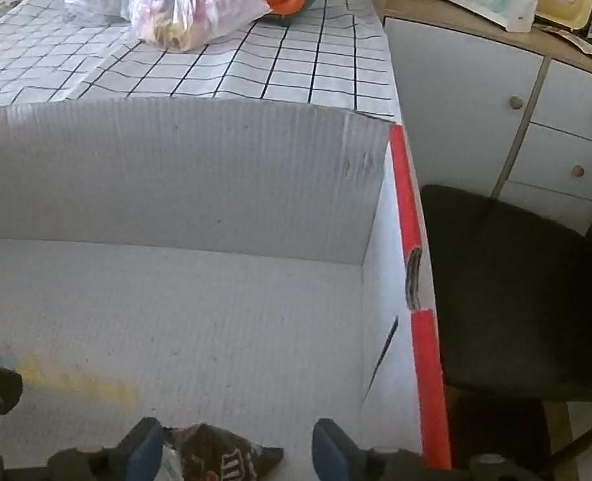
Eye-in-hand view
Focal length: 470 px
I'd like the distance from the camera to point (567, 299). [centimeters] Just the number.
74.6

I want to know how far point (258, 282) is from the camera. [centimeters] Just the number.
29.1

Along the viewing direction, how far away is point (315, 344) in centimeters? Just the number.
26.3

For my depth test, please say which of point (230, 89) and point (132, 358) is the farther object.
point (230, 89)

What's the distance to point (428, 155) from the camera position in centimeters? Just the number.
86.5

Tell me the distance between the camera and point (224, 103). [centimeters] Just the number.
23.8

What distance separates point (567, 299) from point (428, 155) in centimeters? Just the number.
36.2

